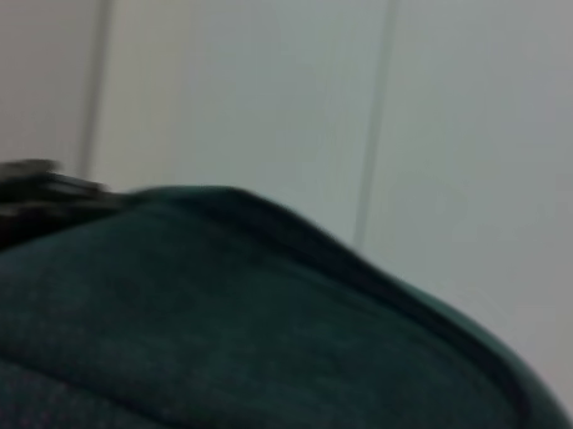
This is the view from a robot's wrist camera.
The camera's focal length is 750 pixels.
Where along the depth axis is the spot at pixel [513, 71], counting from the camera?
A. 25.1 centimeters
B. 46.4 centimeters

B

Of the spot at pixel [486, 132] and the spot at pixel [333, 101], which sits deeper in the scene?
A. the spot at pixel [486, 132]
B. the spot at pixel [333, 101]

B

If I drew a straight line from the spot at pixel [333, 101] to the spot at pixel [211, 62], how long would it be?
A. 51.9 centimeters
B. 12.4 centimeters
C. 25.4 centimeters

C

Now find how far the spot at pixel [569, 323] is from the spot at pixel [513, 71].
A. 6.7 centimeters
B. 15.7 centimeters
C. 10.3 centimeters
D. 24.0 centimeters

B

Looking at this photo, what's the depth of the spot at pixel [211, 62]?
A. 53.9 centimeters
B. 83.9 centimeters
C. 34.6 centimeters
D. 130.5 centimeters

B

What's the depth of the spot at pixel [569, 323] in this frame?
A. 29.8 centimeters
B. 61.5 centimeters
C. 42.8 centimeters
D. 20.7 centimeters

C

